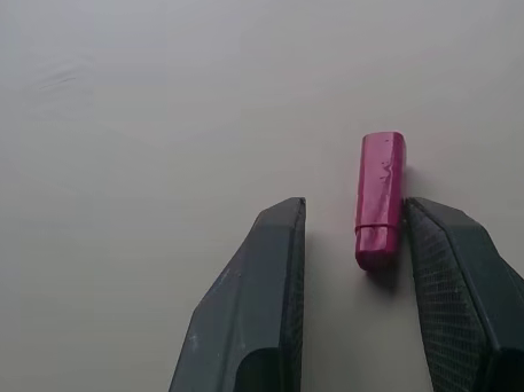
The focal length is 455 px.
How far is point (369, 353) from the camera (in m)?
0.089
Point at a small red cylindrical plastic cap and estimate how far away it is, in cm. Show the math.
Location: (381, 198)
Edges: (374, 271), (384, 131)
Apparent size = √((384 − 374)² + (271 − 131)²) = 140 px
Real size ≈ 3.4 cm
Distance = focal length × real size / apparent size = 455 × 3.4 / 140 = 11.1 cm
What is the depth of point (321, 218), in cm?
10.6
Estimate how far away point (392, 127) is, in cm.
11.5
